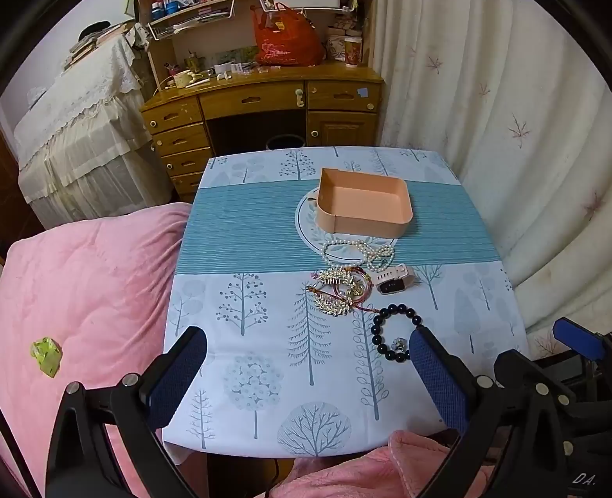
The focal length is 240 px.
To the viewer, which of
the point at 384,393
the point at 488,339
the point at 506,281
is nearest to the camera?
the point at 384,393

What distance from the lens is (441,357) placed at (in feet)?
0.242

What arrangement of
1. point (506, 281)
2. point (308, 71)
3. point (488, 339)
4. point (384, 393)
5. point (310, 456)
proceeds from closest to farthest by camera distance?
point (310, 456)
point (384, 393)
point (488, 339)
point (506, 281)
point (308, 71)

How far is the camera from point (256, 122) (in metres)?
1.330

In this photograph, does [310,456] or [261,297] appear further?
[261,297]

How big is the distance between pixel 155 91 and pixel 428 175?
1409 mm

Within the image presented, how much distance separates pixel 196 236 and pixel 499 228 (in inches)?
25.91

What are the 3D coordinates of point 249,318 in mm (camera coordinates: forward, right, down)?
(353, -88, 106)

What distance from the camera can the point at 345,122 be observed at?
104.0 cm

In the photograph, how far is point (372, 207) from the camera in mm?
472

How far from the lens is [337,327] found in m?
0.342

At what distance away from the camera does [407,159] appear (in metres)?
0.576

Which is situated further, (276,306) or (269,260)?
(269,260)

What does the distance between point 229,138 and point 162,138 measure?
1.334ft

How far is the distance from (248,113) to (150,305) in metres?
0.913

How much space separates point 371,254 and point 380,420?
268mm

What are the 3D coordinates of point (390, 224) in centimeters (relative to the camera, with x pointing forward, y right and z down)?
(39.6, 14.5, -4.3)

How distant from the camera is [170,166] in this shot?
1162 mm

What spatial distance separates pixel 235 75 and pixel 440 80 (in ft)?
2.945

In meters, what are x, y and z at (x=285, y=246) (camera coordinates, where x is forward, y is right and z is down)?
(0.425, -0.036, -0.004)

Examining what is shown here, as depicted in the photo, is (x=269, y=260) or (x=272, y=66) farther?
(x=272, y=66)

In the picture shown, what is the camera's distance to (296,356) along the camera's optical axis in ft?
1.047

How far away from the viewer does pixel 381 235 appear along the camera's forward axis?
1.398 ft
